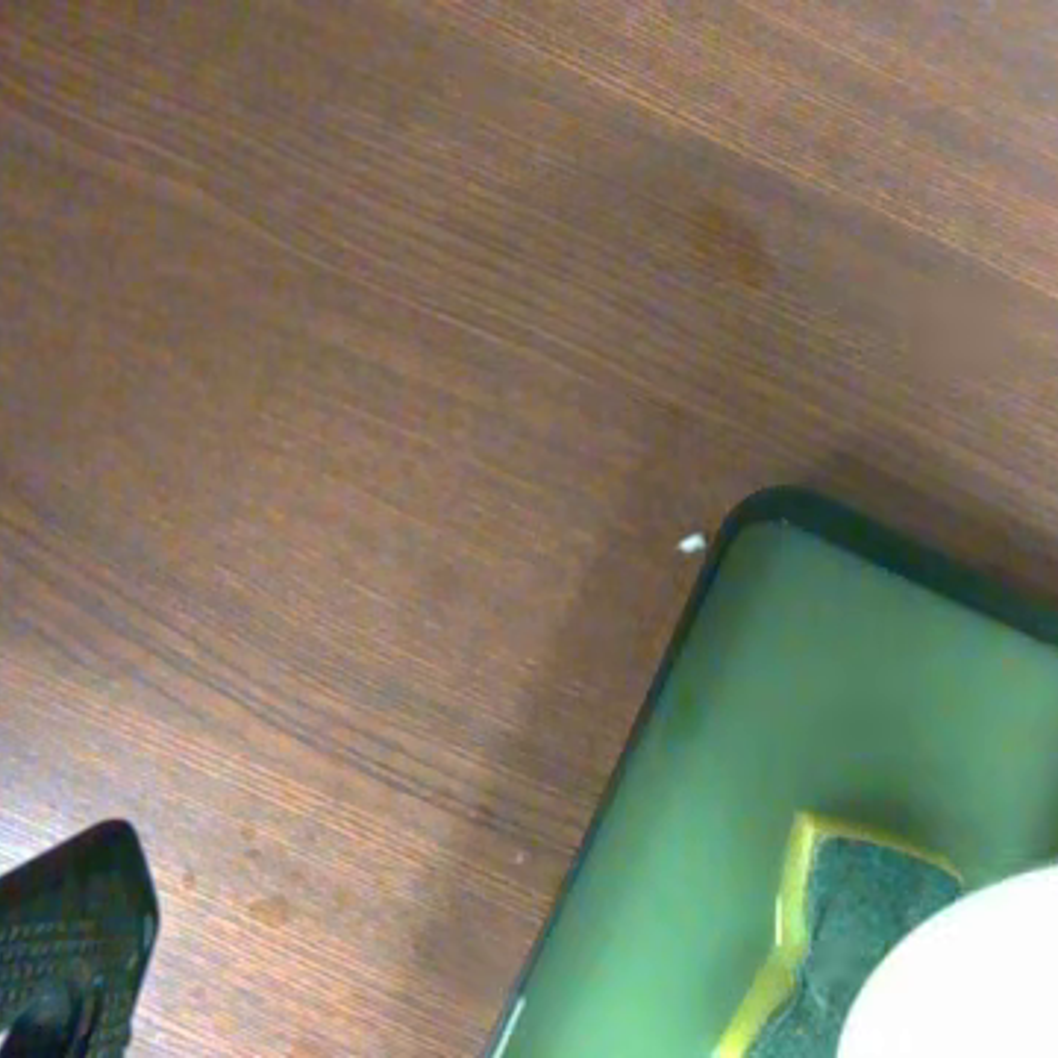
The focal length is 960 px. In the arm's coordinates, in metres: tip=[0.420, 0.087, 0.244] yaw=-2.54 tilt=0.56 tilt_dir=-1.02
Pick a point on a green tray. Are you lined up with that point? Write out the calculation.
Green tray: pixel (862, 706)
Spot straight below the gripper: (604, 697)
Error right in the image ≈ 0.094 m
Error up in the image ≈ -0.003 m
Image right, in the arm's axes = (cos(yaw), sin(yaw)) = (cos(-2.54), sin(-2.54)) = (-0.824, -0.566)
Image up, in the arm's axes = (-sin(yaw), cos(yaw)) = (0.566, -0.824)
Move = error right × image right + error up × image up = 0.094 × (-0.824, -0.566) + (-0.003) × (0.566, -0.824) = (-0.079, -0.051) m
Target = tip + move = (0.420, 0.087) + (-0.079, -0.051) = (0.341, 0.036) m
Length of the move = √((-0.079)² + (-0.051)²) = 0.094 m
Lined up (within 0.02 m)? 0.094 ≥ 0.02, so no
